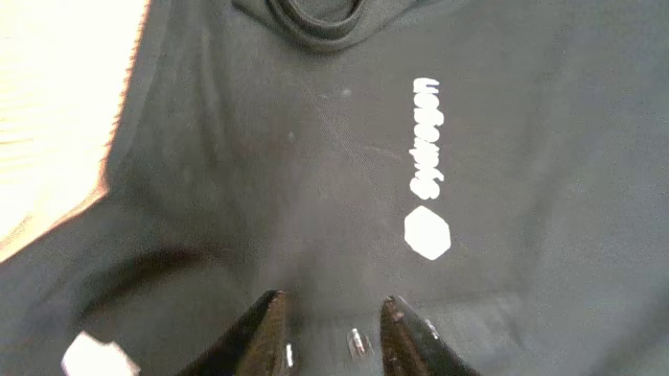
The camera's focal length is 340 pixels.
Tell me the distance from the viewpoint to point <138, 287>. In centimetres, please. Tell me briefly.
The estimated depth of point <138, 287> from the camera is 16.8 centimetres.
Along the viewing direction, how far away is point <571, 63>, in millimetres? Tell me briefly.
From the viewpoint of this photo, point <571, 63> is 201 millimetres away.
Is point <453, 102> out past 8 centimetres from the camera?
Yes
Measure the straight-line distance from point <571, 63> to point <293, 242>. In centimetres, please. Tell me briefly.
Straight-line distance, point <571, 63> to point <293, 242>: 19.4 centimetres.
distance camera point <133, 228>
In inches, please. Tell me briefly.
The depth of point <133, 228> is 6.5 inches.
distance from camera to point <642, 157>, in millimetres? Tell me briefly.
In camera coordinates, point <642, 157> has a depth of 211 millimetres.
